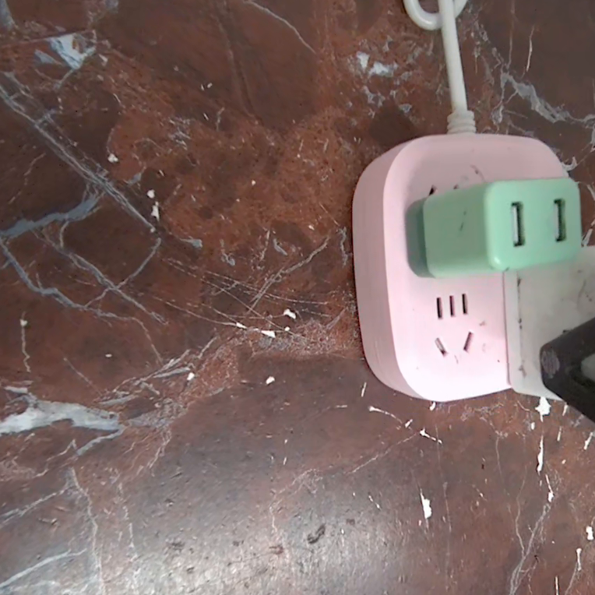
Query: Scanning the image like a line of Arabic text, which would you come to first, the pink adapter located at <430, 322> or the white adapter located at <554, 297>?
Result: the white adapter
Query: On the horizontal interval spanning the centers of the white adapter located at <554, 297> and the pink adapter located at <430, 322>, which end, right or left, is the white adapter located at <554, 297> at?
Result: right
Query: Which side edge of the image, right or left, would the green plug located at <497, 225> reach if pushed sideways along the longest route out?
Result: left
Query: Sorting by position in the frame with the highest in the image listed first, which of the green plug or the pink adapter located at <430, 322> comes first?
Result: the green plug
